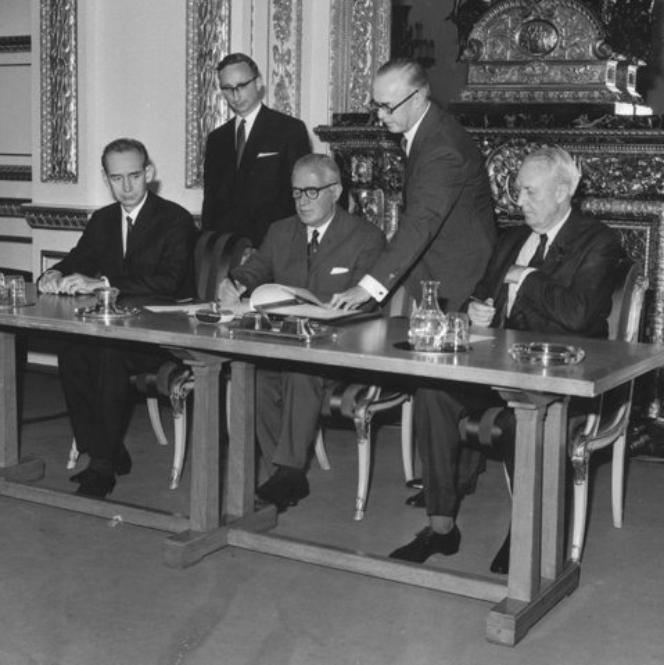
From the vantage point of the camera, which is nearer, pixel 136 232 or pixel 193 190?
pixel 136 232

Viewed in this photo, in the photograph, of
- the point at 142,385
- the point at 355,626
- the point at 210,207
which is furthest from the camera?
the point at 210,207

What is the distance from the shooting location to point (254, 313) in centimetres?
335

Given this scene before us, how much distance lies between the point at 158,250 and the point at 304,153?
866 mm

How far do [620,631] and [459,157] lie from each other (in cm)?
157

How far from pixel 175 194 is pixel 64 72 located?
2.93 ft

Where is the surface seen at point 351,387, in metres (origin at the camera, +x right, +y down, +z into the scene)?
(0.07, 0.18, 3.96)

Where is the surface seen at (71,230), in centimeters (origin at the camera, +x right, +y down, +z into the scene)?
(-134, -52, 608)

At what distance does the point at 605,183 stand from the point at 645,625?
235 cm

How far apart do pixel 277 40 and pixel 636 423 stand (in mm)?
2410

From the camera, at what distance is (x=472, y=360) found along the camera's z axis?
285 centimetres

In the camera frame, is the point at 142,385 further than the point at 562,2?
No

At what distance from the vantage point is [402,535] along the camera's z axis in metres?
3.83

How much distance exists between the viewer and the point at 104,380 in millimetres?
4201

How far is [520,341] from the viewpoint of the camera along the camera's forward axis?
314cm

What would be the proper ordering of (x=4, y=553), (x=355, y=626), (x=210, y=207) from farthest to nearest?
(x=210, y=207) → (x=4, y=553) → (x=355, y=626)

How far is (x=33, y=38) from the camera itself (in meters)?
6.13

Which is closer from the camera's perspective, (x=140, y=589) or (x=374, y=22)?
(x=140, y=589)

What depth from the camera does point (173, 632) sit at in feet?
9.74

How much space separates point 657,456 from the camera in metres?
4.94

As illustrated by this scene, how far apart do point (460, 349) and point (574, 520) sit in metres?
0.82

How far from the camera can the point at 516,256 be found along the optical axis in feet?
12.4

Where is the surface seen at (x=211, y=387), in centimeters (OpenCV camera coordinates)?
(-36, 16, 354)
